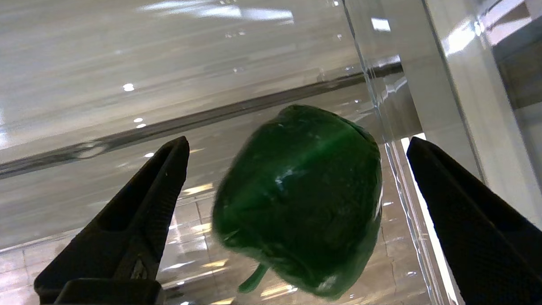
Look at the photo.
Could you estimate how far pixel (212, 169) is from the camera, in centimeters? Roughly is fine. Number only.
22
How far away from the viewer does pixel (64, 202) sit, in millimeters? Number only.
222
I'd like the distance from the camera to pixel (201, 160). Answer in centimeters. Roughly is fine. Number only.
22
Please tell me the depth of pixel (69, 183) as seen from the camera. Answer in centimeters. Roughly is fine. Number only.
22
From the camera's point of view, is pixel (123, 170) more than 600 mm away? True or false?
false
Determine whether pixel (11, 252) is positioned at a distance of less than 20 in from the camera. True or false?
true
